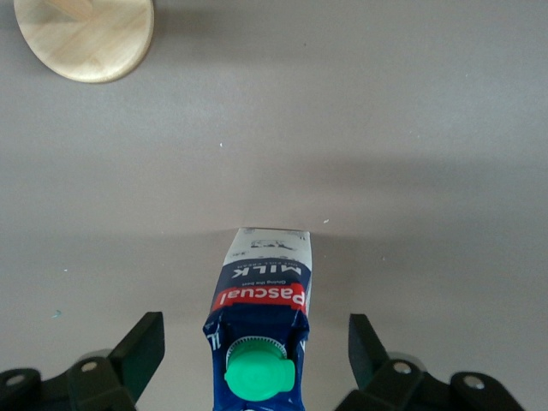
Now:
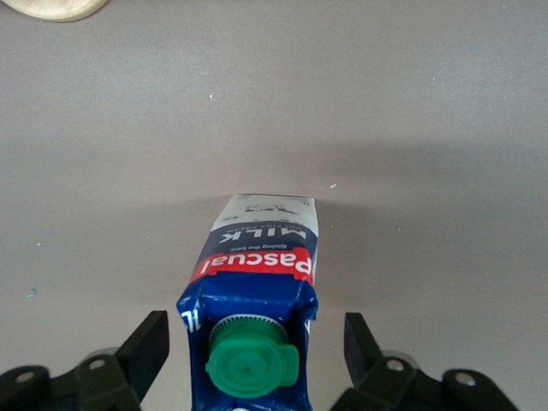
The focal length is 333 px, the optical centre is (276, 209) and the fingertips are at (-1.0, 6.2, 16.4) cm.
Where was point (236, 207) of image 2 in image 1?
[243, 243]
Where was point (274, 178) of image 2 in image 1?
[274, 214]
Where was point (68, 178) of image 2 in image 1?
[93, 212]
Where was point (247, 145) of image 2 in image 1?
[251, 185]
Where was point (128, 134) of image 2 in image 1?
[148, 176]
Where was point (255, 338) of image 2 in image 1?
[262, 354]
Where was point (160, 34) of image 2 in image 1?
[178, 93]
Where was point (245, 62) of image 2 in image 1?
[250, 116]
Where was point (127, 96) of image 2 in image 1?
[149, 144]
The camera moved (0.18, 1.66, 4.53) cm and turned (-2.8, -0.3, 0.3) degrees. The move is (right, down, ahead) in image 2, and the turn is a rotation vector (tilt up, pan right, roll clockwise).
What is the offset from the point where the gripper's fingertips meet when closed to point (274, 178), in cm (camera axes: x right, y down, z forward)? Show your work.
Same point in image 1: (274, 214)
Lens distortion: small
Without the rotation = (274, 214) rotated by (2.8, 0.3, -0.3) degrees = (276, 198)
Disparity in y = 198 - 178 = 20 px
Pixels from centre = 198 - 209 = -11 px
Depth = (focal length * move down - pixels from centre * move ahead) / disparity = (333 * 1.66 - (-11) * 4.53) / 20 = (552.78 - (-49.83)) / 20 = 602.61 / 20 = 30.1 cm
Right of the camera = (x - centre x) * depth / focal length = (274 - 276) * 30.1 / 333 = -0.2 cm
Down from the camera = (y - centre y) * depth / focal length = (178 - 209) * 30.1 / 333 = -2.8 cm
From the fingertips = (right, down, depth) - fingertips = (-0.2, -2.8, 30.1) - (-1.0, 6.2, 16.4) = (0.8, -9.0, 13.7) cm
Would the fingertips close on that exact spot? no
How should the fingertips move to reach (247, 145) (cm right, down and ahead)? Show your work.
Same point in image 1: (251, 185)
Lens distortion: small
Without the rotation = (251, 185) rotated by (2.8, 0.3, -0.3) degrees = (252, 169)
Disparity in y = 169 - 145 = 24 px
Pixels from centre = 169 - 209 = -40 px
Depth = (focal length * move down - pixels from centre * move ahead) / disparity = (333 * 1.66 - (-40) * 4.53) / 24 = (552.78 - (-181.2)) / 24 = 733.98 / 24 = 30.6 cm
Right of the camera = (x - centre x) * depth / focal length = (247 - 276) * 30.6 / 333 = -2.7 cm
Down from the camera = (y - centre y) * depth / focal length = (145 - 209) * 30.6 / 333 = -5.9 cm
From the fingertips = (right, down, depth) - fingertips = (-2.7, -5.9, 30.6) - (-1.0, 6.2, 16.4) = (-1.7, -12.1, 14.2) cm
Would the fingertips close on that exact spot? no
